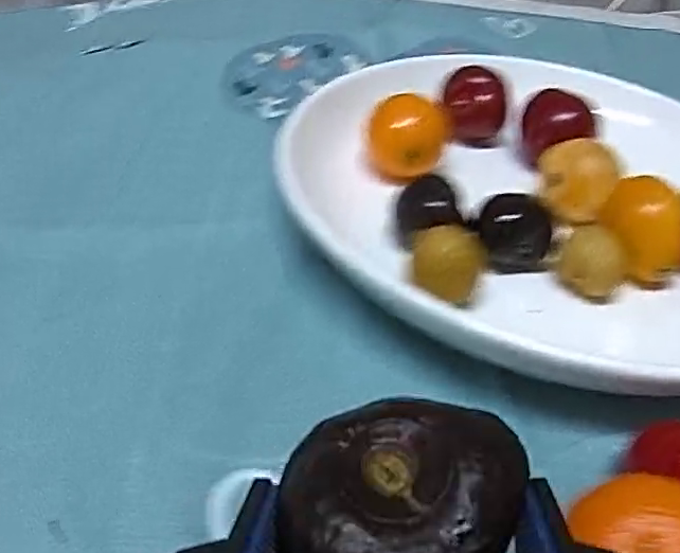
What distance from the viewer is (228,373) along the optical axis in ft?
0.67

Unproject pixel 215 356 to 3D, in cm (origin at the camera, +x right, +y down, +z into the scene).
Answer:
(-4.1, 2.6, 20.9)

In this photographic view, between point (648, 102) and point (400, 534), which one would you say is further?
point (648, 102)

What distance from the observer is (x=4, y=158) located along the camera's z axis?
1.013 ft

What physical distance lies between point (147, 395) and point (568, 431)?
0.13m

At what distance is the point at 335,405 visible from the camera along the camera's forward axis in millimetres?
195

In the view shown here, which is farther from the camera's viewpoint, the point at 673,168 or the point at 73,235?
the point at 673,168

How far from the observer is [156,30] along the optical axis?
1.516 ft

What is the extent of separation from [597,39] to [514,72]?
0.681 feet

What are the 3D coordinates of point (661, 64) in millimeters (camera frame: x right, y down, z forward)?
(256, -178, 464)

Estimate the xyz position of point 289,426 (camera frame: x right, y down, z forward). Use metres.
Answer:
(-0.015, 0.044, 0.188)

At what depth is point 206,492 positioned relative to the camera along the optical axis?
0.17 meters

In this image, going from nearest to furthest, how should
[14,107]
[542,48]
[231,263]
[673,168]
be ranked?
[231,263] → [673,168] → [14,107] → [542,48]

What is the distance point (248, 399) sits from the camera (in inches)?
7.69

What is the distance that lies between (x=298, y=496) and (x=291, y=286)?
13.3 centimetres

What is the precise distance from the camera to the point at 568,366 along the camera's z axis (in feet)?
0.55

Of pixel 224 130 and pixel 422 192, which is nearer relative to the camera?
pixel 422 192

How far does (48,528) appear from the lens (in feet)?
0.51

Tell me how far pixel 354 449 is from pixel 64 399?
119mm

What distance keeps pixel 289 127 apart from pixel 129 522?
17.0 cm

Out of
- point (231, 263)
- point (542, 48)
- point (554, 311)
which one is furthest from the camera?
point (542, 48)

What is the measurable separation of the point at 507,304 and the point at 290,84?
21.5 centimetres

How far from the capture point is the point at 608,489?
138 mm
